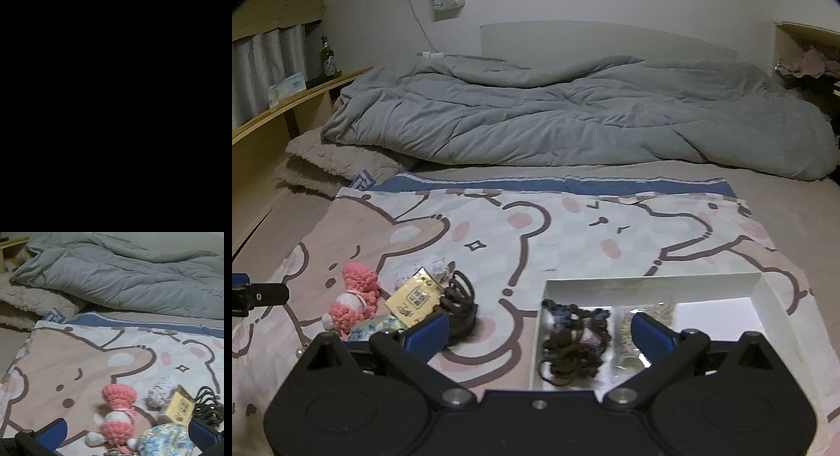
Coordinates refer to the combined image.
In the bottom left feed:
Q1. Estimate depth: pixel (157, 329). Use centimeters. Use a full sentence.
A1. Looking through the camera, pixel (157, 329) is about 54.9 centimeters away.

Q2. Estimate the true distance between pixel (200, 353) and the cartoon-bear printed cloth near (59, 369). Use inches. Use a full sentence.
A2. Between pixel (200, 353) and the cartoon-bear printed cloth near (59, 369), the distance is 15.1 inches.

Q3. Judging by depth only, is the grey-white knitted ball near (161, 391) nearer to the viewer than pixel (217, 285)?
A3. yes

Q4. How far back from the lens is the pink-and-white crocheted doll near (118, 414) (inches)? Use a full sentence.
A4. From where the picture was taken, the pink-and-white crocheted doll near (118, 414) is about 11.2 inches away.

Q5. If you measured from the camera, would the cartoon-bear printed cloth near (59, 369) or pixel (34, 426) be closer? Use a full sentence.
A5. Between the cartoon-bear printed cloth near (59, 369) and pixel (34, 426), the one more in the foreground is pixel (34, 426).

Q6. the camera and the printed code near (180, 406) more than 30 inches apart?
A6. no

